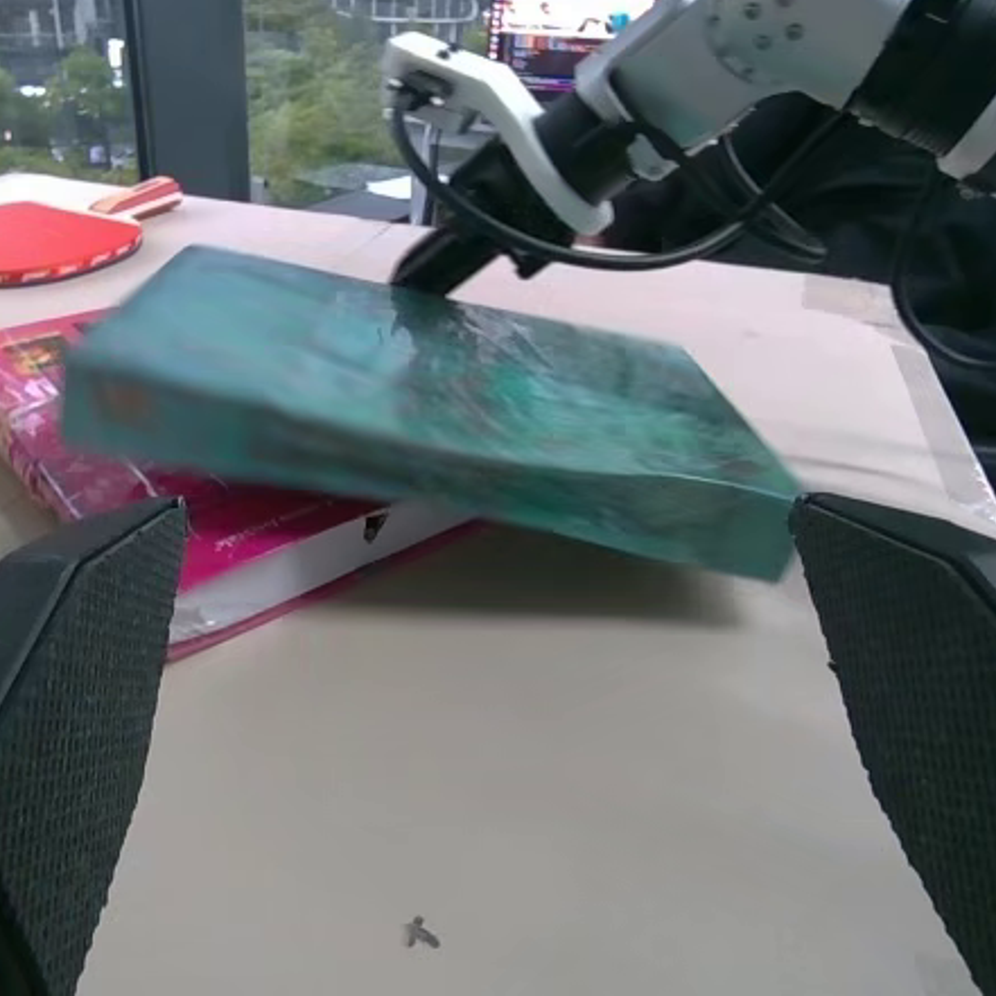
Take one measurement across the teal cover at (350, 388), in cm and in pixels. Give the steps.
Real size ≈ 23.8 cm
Opposite edges: (86, 336), (791, 477)
Apparent size = √((791 - 86)² + (477 - 336)²) = 719 px
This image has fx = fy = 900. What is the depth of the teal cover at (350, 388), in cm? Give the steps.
Depth = focal length · real size / apparent size = 900 · 23.8 / 719 = 29.8 cm
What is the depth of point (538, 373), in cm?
35.0
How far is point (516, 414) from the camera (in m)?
0.309
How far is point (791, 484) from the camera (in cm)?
29.5
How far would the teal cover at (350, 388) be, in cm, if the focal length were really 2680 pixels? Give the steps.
Depth = focal length · real size / apparent size = 2680 · 23.8 / 719 = 88.7 cm
